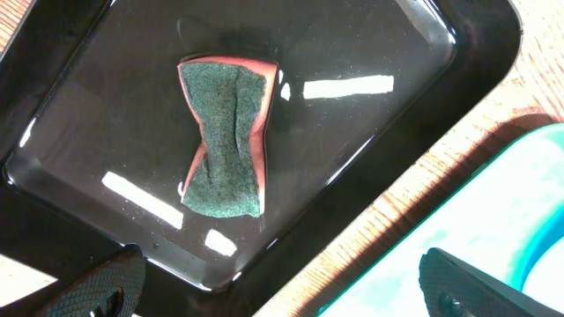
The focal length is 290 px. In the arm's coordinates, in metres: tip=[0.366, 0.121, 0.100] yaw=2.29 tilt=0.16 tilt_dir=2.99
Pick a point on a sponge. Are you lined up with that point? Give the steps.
Sponge: at (227, 83)
Where the gripper would land: (264, 164)
Error right in the picture ≈ -0.018 m
Error up in the picture ≈ 0.051 m
Picture right, in the arm's axes = (cos(yaw), sin(yaw)) = (cos(2.29), sin(2.29)) = (-0.659, 0.752)
Picture up, in the arm's axes = (-sin(yaw), cos(yaw)) = (-0.752, -0.659)
Move = error right * picture right + error up * picture up = -0.018 * (-0.659, 0.752) + 0.051 * (-0.752, -0.659) = (-0.026, -0.047) m
New position = tip + move = (0.366, 0.121) + (-0.026, -0.047) = (0.340, 0.074) m
Distance to move = sqrt((-0.026)^2 + (-0.047)^2) = 0.054 m
Lined up (within 0.02 m)? 0.054 >= 0.02, so no
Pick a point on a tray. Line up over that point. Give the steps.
Tray: at (390, 62)
Where the gripper would land: (264, 164)
Error right in the picture ≈ 0.082 m
Error up in the picture ≈ 0.060 m
Picture right, in the arm's axes = (cos(yaw), sin(yaw)) = (cos(2.29), sin(2.29)) = (-0.659, 0.752)
Picture up, in the arm's axes = (-sin(yaw), cos(yaw)) = (-0.752, -0.659)
Move = error right * picture right + error up * picture up = 0.082 * (-0.659, 0.752) + 0.060 * (-0.752, -0.659) = (-0.099, 0.022) m
New position = tip + move = (0.366, 0.121) + (-0.099, 0.022) = (0.267, 0.143) m
Distance to move = sqrt((-0.099)^2 + 0.022^2) = 0.101 m
Lined up to begin with (within 0.02 m)? 0.101 >= 0.02, so no
